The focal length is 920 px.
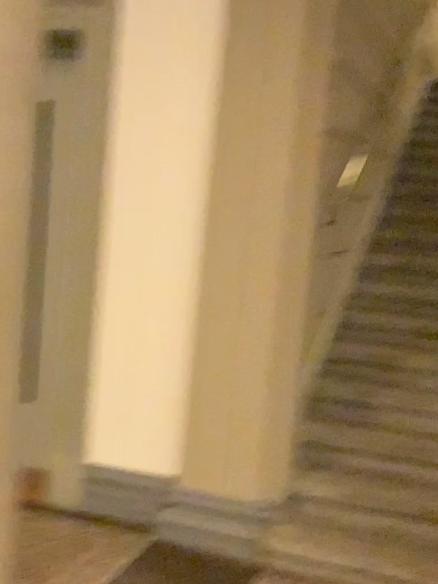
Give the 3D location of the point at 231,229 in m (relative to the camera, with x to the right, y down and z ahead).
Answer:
(0.05, -0.26, 3.84)

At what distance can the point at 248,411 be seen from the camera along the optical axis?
3914 millimetres

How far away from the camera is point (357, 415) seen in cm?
468

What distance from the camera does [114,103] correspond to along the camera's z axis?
4015mm

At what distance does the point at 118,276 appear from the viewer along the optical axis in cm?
408

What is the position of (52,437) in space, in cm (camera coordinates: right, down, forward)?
(-76, 67, 420)

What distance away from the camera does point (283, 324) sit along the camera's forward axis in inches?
154

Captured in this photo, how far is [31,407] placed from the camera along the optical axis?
4.28 meters

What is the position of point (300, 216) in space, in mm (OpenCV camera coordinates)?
(344, -319, 3956)

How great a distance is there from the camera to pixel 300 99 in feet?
12.6

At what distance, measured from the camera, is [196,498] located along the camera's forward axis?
3.96m

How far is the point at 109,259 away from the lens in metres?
4.07
